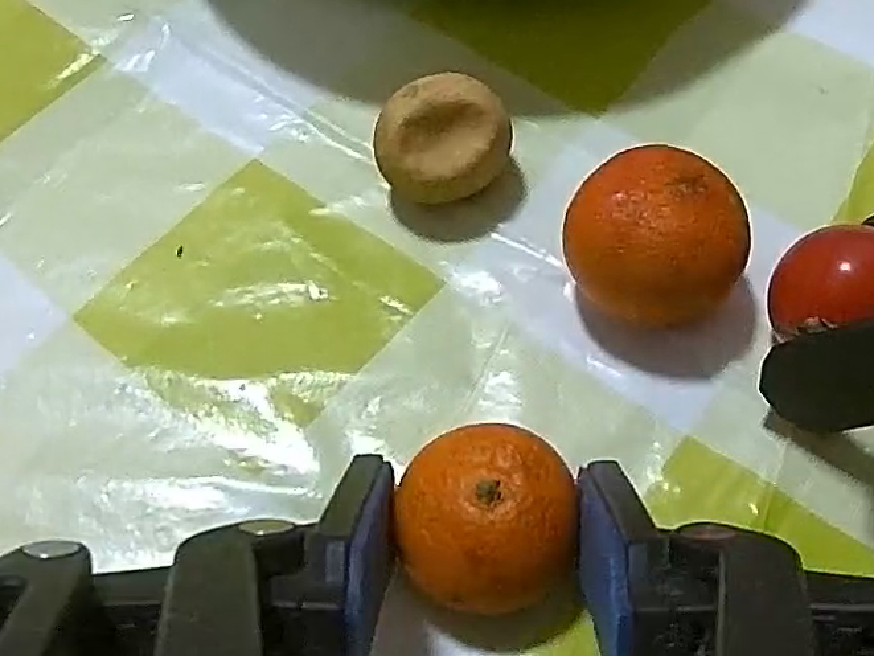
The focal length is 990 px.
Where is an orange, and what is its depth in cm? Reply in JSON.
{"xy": [488, 507], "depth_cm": 13.8}
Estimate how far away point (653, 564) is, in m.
0.108
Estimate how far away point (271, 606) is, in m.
0.100
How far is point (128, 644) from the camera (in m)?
0.092
